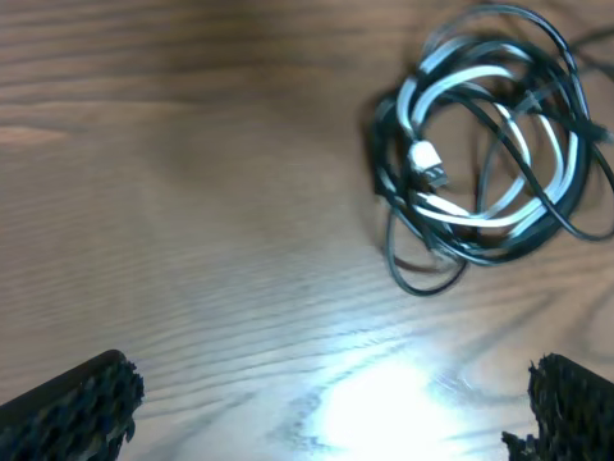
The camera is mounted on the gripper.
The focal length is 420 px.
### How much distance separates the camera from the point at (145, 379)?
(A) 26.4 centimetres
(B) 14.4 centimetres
A

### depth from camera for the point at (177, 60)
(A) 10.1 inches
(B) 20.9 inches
A

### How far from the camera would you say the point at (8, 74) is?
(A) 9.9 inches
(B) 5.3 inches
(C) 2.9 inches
A

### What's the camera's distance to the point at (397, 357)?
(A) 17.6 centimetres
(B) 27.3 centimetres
B

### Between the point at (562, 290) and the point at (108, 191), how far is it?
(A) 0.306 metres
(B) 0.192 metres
A

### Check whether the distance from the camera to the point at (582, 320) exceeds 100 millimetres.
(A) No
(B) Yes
B

